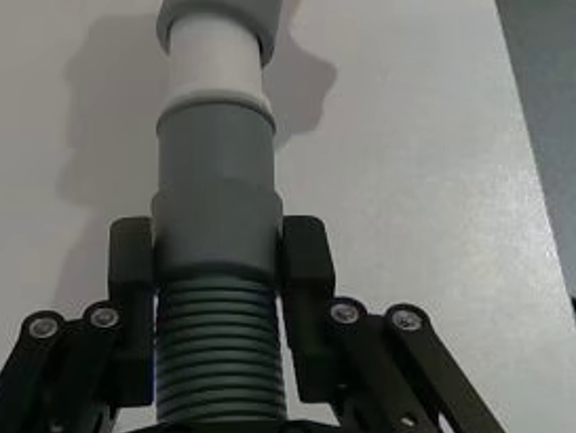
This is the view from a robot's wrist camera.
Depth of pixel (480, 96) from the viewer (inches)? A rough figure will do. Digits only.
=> 14
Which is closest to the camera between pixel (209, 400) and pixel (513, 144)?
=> pixel (209, 400)
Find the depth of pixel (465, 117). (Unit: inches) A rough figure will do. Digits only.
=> 14
